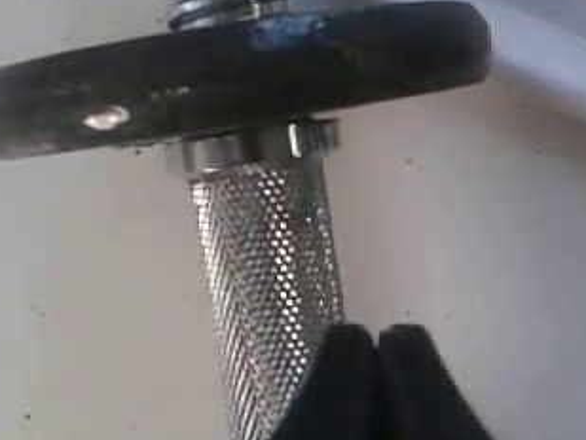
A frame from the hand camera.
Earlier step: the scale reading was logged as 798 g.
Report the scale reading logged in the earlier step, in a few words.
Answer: 798 g
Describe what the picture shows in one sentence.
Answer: A shiny metal bar with a knurled grip and a dark, worn disc mounted on it lies against a pale surface, with black gripper fingers at the bottom edge.
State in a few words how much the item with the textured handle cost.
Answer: Can't tell from the photo
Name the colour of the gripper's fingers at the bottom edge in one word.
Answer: Black
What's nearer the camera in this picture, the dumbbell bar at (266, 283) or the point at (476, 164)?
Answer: dumbbell bar at (266, 283)
